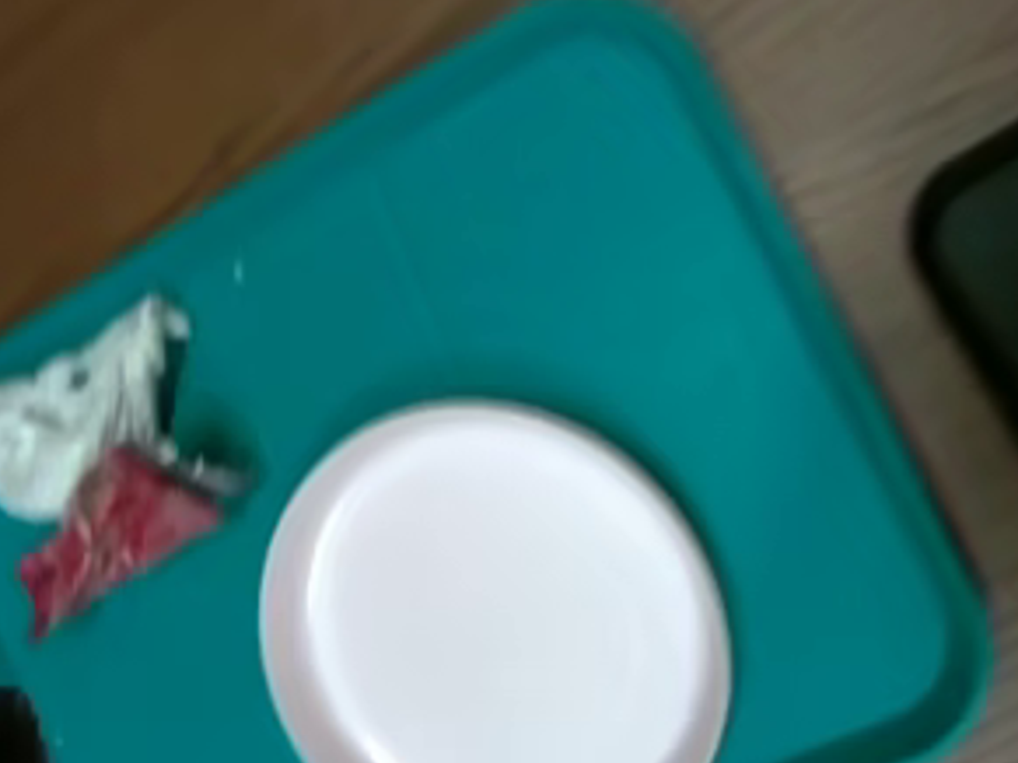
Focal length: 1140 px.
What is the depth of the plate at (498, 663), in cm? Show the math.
Actual size ≈ 18.9 cm
Edge pixels: (264, 644), (725, 644)
Size in the image = 725 − 264 = 461 px
Depth = focal length × actual size / size in the image = 1140 × 18.9 / 461 = 46.7 cm
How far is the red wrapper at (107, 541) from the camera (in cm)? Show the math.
Actual size ≈ 4.0 cm
Edge pixels: (78, 495), (129, 574)
Size in the image = √((129 − 78)² + (574 − 495)²) = 94 px
Depth = focal length × actual size / size in the image = 1140 × 4.0 / 94 = 48.5 cm
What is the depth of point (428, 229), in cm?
44.1
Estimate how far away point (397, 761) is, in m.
0.464
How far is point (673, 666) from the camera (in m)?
0.428
